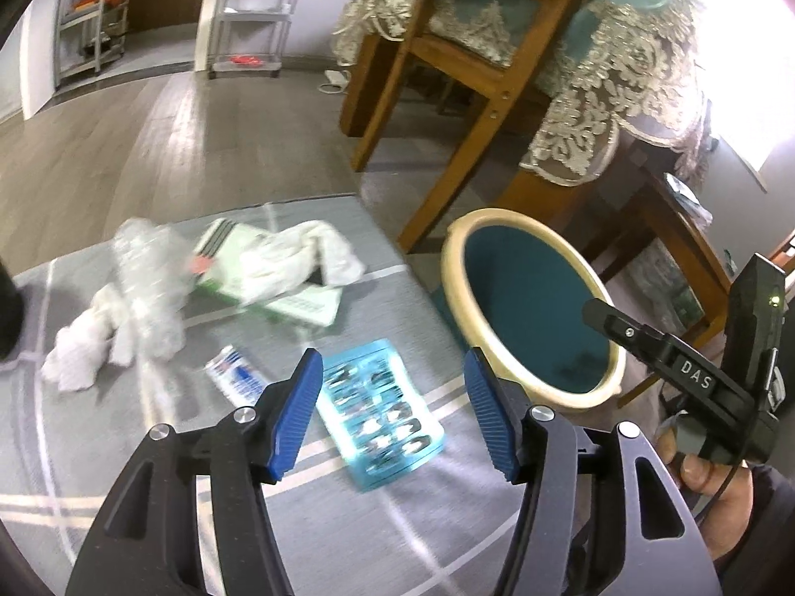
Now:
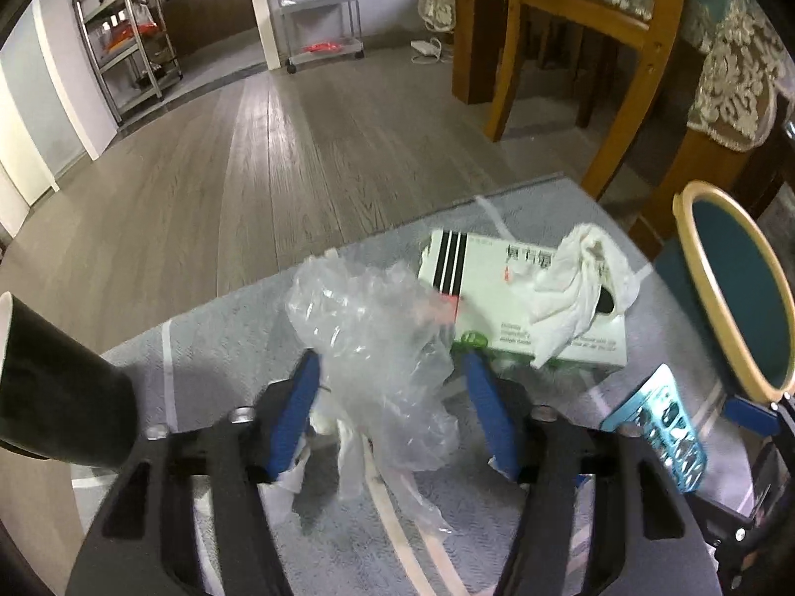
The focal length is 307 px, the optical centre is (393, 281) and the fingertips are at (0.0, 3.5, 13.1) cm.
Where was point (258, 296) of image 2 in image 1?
[108, 251]
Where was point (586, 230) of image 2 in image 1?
[313, 225]
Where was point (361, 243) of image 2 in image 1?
[176, 224]
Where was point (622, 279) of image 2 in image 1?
[334, 262]
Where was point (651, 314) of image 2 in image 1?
[388, 302]
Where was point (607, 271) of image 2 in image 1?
[322, 254]
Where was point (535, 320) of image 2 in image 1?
[249, 276]
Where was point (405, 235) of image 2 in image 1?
[205, 221]
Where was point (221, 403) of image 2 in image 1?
[72, 313]
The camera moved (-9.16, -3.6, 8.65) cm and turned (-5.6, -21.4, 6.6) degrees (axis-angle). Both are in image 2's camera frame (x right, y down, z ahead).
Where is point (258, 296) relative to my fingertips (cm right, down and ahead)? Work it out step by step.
Match in image 1: (108, 251)
Lens distortion: significant, but it mostly cancels in the depth
Without the rotation = (108, 251) rotated by (5.6, 21.4, -6.6) degrees = (268, 250)
Disparity in y = 250 - 296 = -46 px
Pixels from centre = 250 - 281 = -31 px
Depth = (focal length × move down - pixels from centre × move ahead) / disparity = (307 × (-3.6) - (-31) × 8.65) / (-46) = (-1105.2 - (-268.15)) / (-46) = -837.05 / (-46) = 18.2 cm
Right of the camera ≈ -8.7 cm
Down from the camera ≈ 1.0 cm
From the fingertips = (right, down, depth) - fingertips = (-8.7, 1.0, 18.2) - (0.0, 3.5, 13.1) = (-8.7, -2.5, 5.1) cm
Between the fingers? no
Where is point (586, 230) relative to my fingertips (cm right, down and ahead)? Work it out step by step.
Match in image 1: (313, 225)
Lens distortion: too large to triangulate
Depth ≈ 14.9 cm
Right of the camera ≈ 11.0 cm
Down from the camera ≈ -2.9 cm
From the fingertips = (right, down, depth) - fingertips = (11.0, -2.9, 14.9) - (0.0, 3.5, 13.1) = (11.0, -6.4, 1.8) cm
Between the fingers? no
